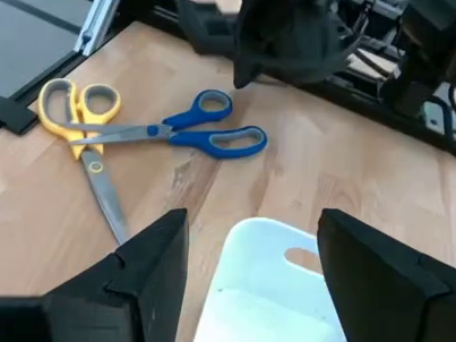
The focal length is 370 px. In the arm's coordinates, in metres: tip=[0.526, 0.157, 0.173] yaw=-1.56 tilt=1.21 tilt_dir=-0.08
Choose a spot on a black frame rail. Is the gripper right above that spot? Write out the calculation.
Black frame rail: at (123, 7)
Going straight down, the gripper lands: below the image
Error right in the image ≈ -0.106 m
Error up in the image ≈ 0.397 m
Image right, in the arm's axes = (cos(yaw), sin(yaw)) = (cos(-1.56), sin(-1.56)) = (0.011, -1.000)
Image up, in the arm's axes = (-sin(yaw), cos(yaw)) = (1.000, 0.011)
Move = error right × image right + error up × image up = -0.106 × (0.011, -1.000) + 0.397 × (1.000, 0.011) = (0.396, 0.110) m
Goal = tip + move = (0.526, 0.157) + (0.396, 0.110) = (0.922, 0.267) m
Distance to move = √(0.396² + 0.110²) = 0.411 m
Lined up (within 0.02 m)? 0.411 ≥ 0.02, so no
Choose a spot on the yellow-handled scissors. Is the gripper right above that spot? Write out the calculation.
Yellow-handled scissors: at (82, 113)
Going straight down, the gripper lands: below the image
Error right in the image ≈ -0.107 m
Error up in the image ≈ 0.209 m
Image right, in the arm's axes = (cos(yaw), sin(yaw)) = (cos(-1.56), sin(-1.56)) = (0.011, -1.000)
Image up, in the arm's axes = (-sin(yaw), cos(yaw)) = (1.000, 0.011)
Move = error right × image right + error up × image up = -0.107 × (0.011, -1.000) + 0.209 × (1.000, 0.011) = (0.208, 0.109) m
Goal = tip + move = (0.526, 0.157) + (0.208, 0.109) = (0.734, 0.266) m
Distance to move = √(0.208² + 0.109²) = 0.235 m
Lined up (within 0.02 m)? 0.235 ≥ 0.02, so no
